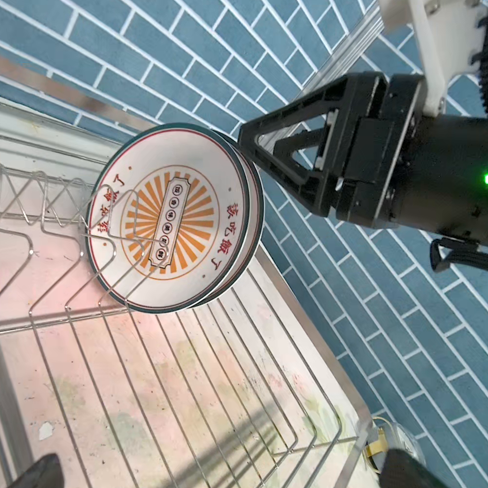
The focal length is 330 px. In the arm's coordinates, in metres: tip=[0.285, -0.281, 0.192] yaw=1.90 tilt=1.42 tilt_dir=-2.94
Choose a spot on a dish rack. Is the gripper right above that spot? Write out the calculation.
Dish rack: pixel (200, 432)
Going straight down, the gripper lands: below the picture
Gap right in the picture ≈ 0.126 m
Gap up in the picture ≈ 0.126 m
Picture right, in the arm's axes = (cos(yaw), sin(yaw)) = (cos(1.90), sin(1.90)) = (-0.323, 0.946)
Picture up, in the arm's axes = (-sin(yaw), cos(yaw)) = (-0.946, -0.323)
Move = gap right × picture right + gap up × picture up = 0.126 × (-0.323, 0.946) + 0.126 × (-0.946, -0.323) = (-0.160, 0.078) m
New position = tip + move = (0.285, -0.281) + (-0.160, 0.078) = (0.125, -0.203) m
Distance to move = √((-0.160)² + 0.078²) = 0.178 m
Lined up (within 0.02 m)? 0.178 ≥ 0.02, so no
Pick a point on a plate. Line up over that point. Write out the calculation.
Plate: pixel (171, 204)
Going straight down, the gripper lands: below the picture
Gap right in the picture ≈ -0.002 m
Gap up in the picture ≈ 0.265 m
Picture right, in the arm's axes = (cos(yaw), sin(yaw)) = (cos(1.90), sin(1.90)) = (-0.323, 0.946)
Picture up, in the arm's axes = (-sin(yaw), cos(yaw)) = (-0.946, -0.323)
Move = gap right × picture right + gap up × picture up = -0.002 × (-0.323, 0.946) + 0.265 × (-0.946, -0.323) = (-0.250, -0.087) m
New position = tip + move = (0.285, -0.281) + (-0.250, -0.087) = (0.035, -0.368) m
Distance to move = √((-0.250)² + (-0.087)²) = 0.265 m
Lined up already (within 0.02 m)? 0.265 ≥ 0.02, so no
